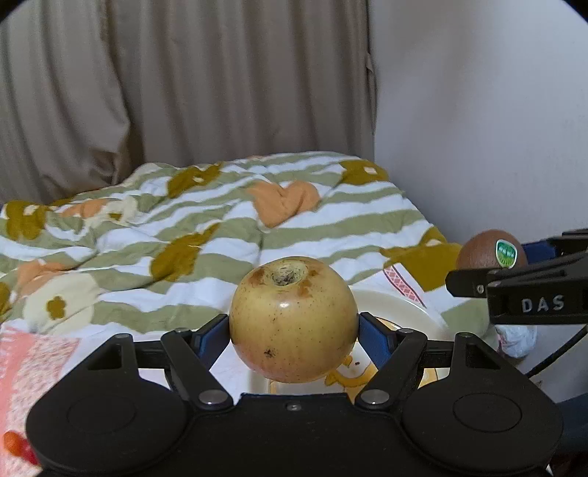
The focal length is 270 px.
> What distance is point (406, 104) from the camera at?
Approximately 33.8 in
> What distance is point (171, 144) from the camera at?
Approximately 43.2 in
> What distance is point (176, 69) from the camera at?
Approximately 35.0 in
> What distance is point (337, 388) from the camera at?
Approximately 9.0 in
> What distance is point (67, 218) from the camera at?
Approximately 28.0 in
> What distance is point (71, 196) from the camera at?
Approximately 37.9 in
